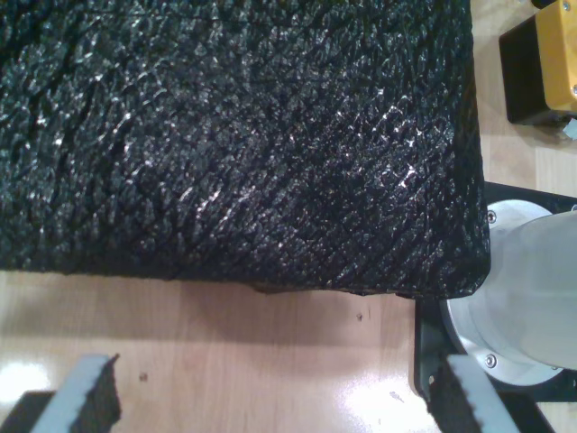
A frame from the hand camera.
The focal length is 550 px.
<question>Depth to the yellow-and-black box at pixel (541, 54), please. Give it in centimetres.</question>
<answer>~36.5 cm</answer>
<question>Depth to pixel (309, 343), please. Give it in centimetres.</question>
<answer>~32.4 cm</answer>
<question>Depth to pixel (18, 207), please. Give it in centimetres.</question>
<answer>~19.0 cm</answer>
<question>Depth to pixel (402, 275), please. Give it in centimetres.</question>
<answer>~24.1 cm</answer>
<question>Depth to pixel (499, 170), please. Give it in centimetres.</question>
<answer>~38.9 cm</answer>
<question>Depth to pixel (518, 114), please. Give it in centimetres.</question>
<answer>~38.9 cm</answer>
